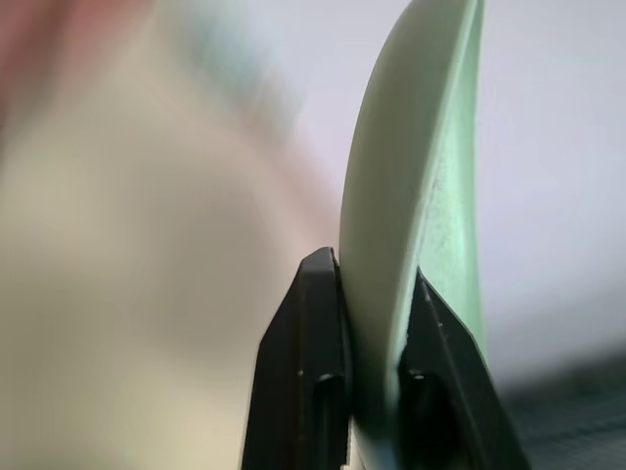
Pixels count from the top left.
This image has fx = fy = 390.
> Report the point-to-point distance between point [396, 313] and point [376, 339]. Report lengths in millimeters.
6 millimetres.
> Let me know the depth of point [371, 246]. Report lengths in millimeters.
65 millimetres.
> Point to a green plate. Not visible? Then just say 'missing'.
[411, 197]
